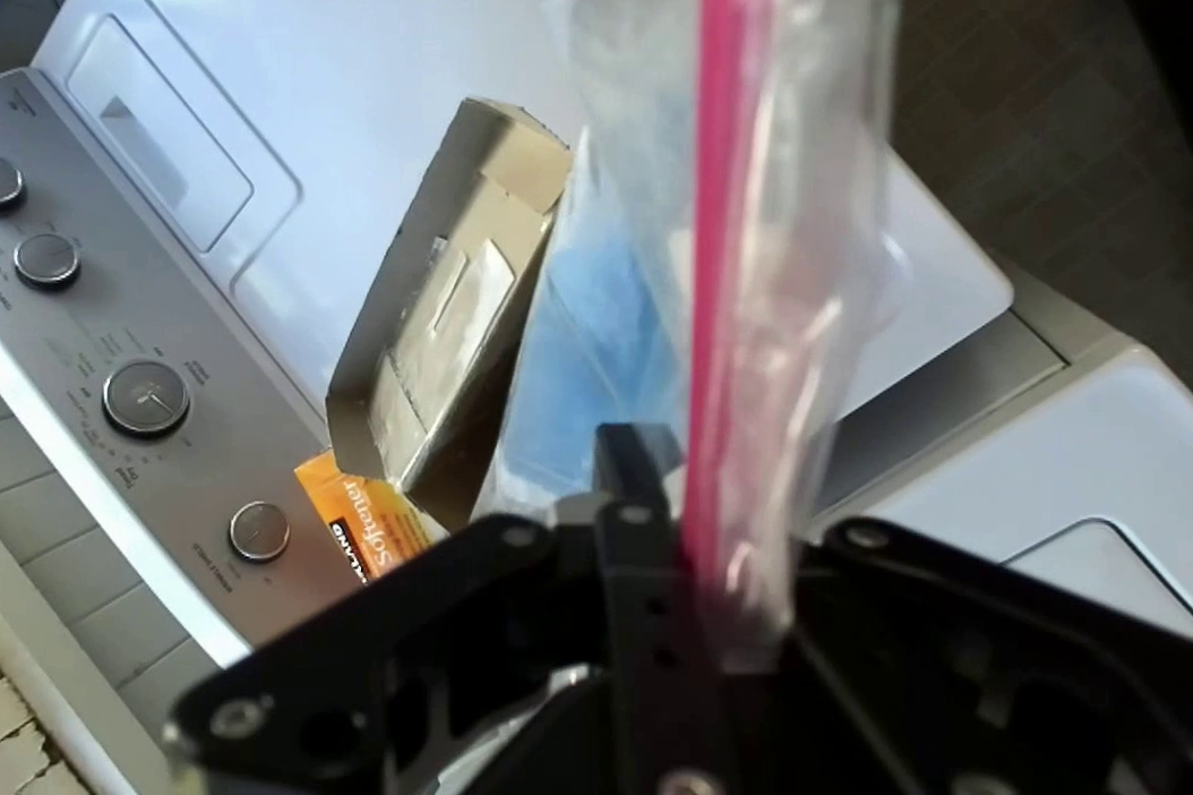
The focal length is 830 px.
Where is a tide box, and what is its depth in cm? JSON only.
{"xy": [423, 366], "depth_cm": 52.6}
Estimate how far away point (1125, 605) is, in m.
0.563
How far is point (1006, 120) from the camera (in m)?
1.268
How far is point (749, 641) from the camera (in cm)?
10.2
